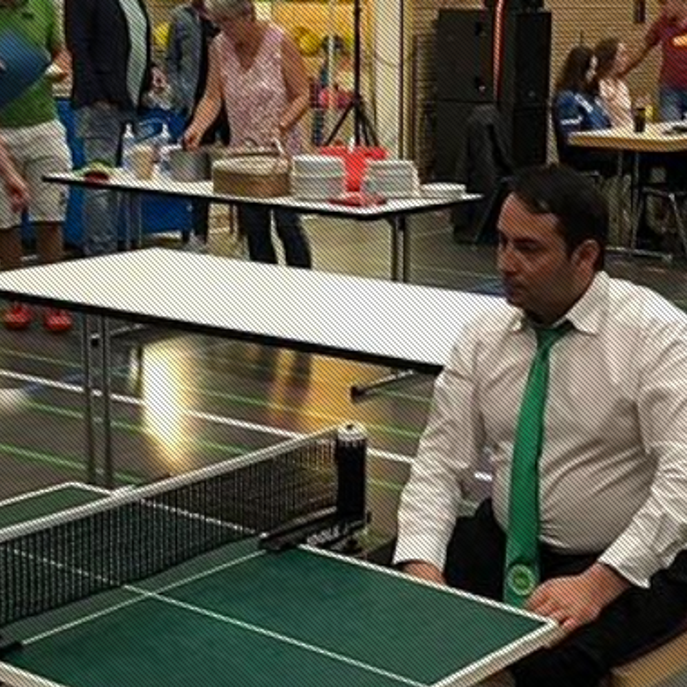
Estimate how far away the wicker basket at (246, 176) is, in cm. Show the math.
Opposite edges: (211, 176), (290, 176)
True size ≈ 36.4 cm
Size in pixels = 290 - 211 = 79 px
Focal length ≈ 1700 px
Distance = focal length × true size / size in pixels = 1700 × 36.4 / 79 = 783.3 cm
